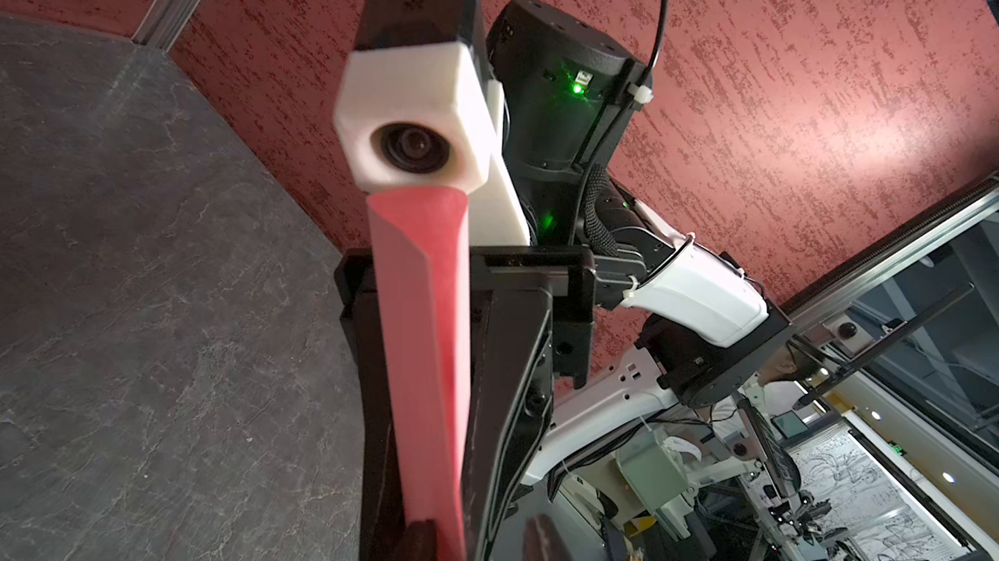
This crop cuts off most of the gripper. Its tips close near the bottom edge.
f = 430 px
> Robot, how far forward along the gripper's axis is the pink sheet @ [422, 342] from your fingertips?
Roughly 1.6 cm.
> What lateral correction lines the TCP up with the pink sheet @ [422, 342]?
Left: 1.3 cm.
